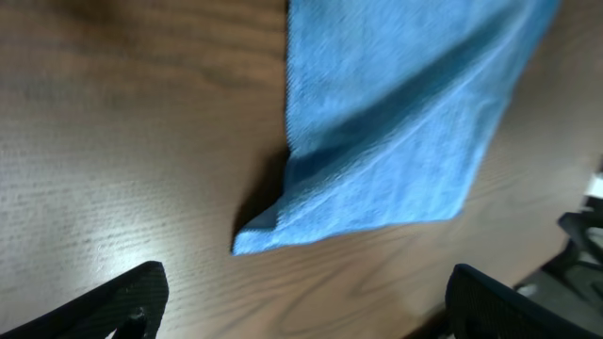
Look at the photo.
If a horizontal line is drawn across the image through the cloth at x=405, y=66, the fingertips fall below it.
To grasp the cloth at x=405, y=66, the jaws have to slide right.
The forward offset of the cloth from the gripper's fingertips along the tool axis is 19.0 cm.
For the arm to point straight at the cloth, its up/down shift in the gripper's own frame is 3.9 cm up.
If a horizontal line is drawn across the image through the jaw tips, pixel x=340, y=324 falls below it.
